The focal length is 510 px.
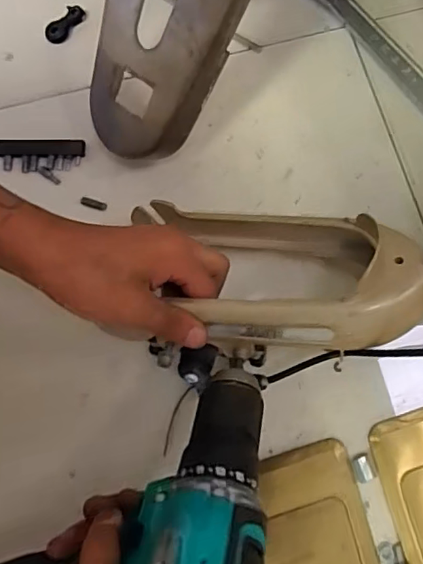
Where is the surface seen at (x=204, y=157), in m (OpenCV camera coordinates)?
(-0.006, -0.116, 0.461)

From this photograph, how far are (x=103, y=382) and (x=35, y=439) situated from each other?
0.062 m

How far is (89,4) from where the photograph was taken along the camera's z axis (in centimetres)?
50.3

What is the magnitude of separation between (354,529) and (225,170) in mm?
293

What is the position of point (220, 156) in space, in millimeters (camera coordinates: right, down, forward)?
(8, -116, 459)

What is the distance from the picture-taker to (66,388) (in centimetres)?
45.1

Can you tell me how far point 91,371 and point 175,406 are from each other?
0.238 feet

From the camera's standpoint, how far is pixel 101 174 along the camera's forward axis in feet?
1.541

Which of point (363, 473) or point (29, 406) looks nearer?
point (363, 473)

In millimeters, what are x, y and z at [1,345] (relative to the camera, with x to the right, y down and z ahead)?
(-165, 43, 467)

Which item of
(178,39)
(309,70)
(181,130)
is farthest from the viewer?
(309,70)

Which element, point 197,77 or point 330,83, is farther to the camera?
point 330,83

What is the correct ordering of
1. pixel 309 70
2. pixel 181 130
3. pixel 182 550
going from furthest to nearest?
pixel 309 70 > pixel 181 130 > pixel 182 550

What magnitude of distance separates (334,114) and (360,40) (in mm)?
84

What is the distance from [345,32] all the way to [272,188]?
0.583ft

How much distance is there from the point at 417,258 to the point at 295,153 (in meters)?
0.160

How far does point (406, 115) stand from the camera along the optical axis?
436 millimetres

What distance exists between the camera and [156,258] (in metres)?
0.331

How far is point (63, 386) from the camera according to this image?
45.2cm

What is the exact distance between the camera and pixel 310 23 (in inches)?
18.13

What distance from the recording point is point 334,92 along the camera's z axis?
450 millimetres

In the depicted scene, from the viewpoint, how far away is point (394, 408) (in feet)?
1.337

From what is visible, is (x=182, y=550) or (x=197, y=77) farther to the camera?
(x=197, y=77)
